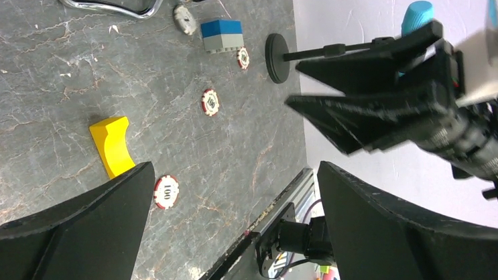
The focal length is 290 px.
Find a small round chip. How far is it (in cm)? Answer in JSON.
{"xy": [166, 190], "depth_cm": 34.6}
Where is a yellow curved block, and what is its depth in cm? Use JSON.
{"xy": [107, 130], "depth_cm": 25.6}
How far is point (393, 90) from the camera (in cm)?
26.6
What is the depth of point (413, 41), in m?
0.238
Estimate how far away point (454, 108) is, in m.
0.199
